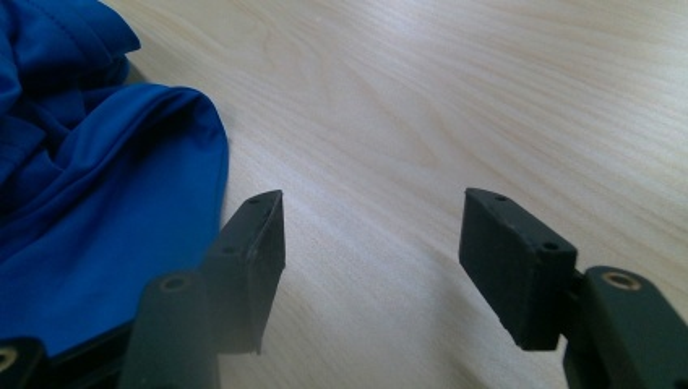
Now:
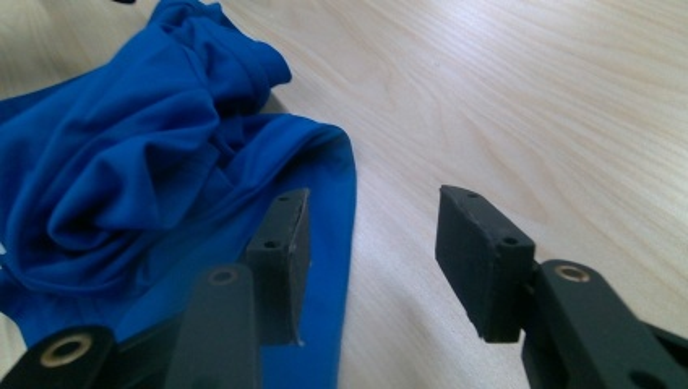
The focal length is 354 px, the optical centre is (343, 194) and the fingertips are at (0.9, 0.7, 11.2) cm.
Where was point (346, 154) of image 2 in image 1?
[212, 121]
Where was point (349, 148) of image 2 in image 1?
[214, 113]
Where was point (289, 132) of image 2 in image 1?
[136, 100]
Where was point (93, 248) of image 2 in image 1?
out of view
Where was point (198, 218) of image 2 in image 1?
[18, 211]
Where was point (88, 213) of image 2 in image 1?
out of view
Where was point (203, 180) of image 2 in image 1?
[14, 166]
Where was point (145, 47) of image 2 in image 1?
out of view
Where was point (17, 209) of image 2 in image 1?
out of view
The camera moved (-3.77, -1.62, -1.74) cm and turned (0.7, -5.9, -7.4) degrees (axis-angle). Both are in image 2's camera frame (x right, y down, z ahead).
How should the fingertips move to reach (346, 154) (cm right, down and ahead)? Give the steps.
In image 1: (212, 121)
Lens distortion: small
Without the rotation = (212, 121) rotated by (-0.7, 5.9, 7.4) degrees = (262, 114)
Parallax in x = 262 - 346 = -84 px
Pixels from centre = 262 - 343 = -81 px
Depth = (focal length * move right - pixels from centre * move ahead) / parallax = (354 * (-3.77) - (-81) * (-1.74)) / (-84) = (-1334.58 - 140.94) / (-84) = -1475.52 / (-84) = 17.6 cm
Right of the camera = (x - centre x) * depth / focal length = (346 - 343) * 17.6 / 354 = 0.1 cm
Down from the camera = (y - centre y) * depth / focal length = (154 - 194) * 17.6 / 354 = -2.0 cm
Offset = (right, down, depth) - fingertips = (0.1, -2.0, 17.6) - (0.9, 0.7, 11.2) = (-0.8, -2.7, 6.4) cm
Between the fingers? no
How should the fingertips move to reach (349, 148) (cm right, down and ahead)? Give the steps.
In image 1: (214, 113)
Lens distortion: small
Without the rotation = (214, 113) rotated by (-0.7, 5.9, 7.4) degrees = (265, 107)
Parallax in x = 265 - 349 = -84 px
Pixels from centre = 265 - 343 = -78 px
Depth = (focal length * move right - pixels from centre * move ahead) / parallax = (354 * (-3.77) - (-78) * (-1.74)) / (-84) = (-1334.58 - 135.72) / (-84) = -1470.3 / (-84) = 17.5 cm
Right of the camera = (x - centre x) * depth / focal length = (349 - 343) * 17.5 / 354 = 0.3 cm
Down from the camera = (y - centre y) * depth / focal length = (148 - 194) * 17.5 / 354 = -2.3 cm
Offset = (right, down, depth) - fingertips = (0.3, -2.3, 17.5) - (0.9, 0.7, 11.2) = (-0.6, -3.0, 6.3) cm
Between the fingers? no
